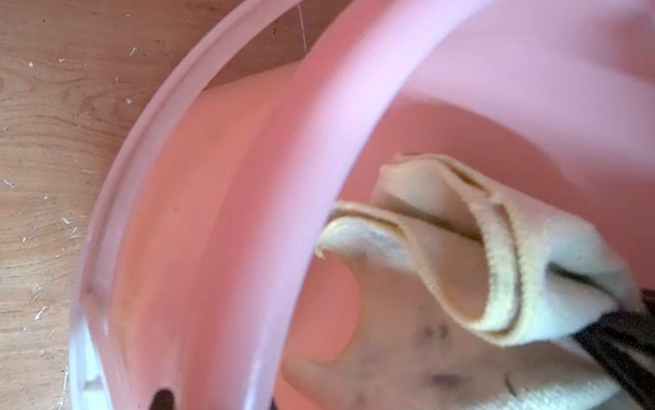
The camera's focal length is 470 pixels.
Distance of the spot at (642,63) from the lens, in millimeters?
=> Approx. 170 mm.
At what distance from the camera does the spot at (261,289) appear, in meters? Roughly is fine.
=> Approx. 0.07 m.
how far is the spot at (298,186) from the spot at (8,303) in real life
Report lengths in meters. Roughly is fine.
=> Approx. 0.26 m.
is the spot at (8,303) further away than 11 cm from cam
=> Yes.
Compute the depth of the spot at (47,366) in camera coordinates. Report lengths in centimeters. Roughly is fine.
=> Approx. 26 cm.
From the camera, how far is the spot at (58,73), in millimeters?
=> Approx. 258 mm.
